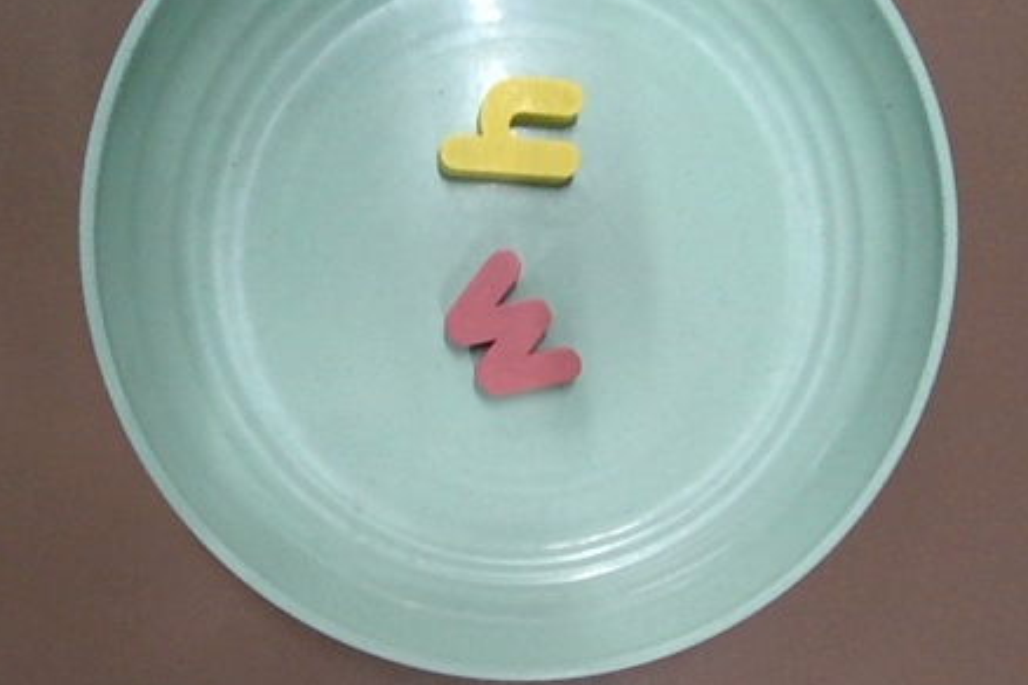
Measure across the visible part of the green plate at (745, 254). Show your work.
Physical size ≈ 19.7 cm
Edges: (83, 255), (954, 255)
Size in the image = 954 - 83 = 871 px
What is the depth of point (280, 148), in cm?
21.7
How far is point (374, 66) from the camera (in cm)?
21.8
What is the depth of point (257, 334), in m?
0.220
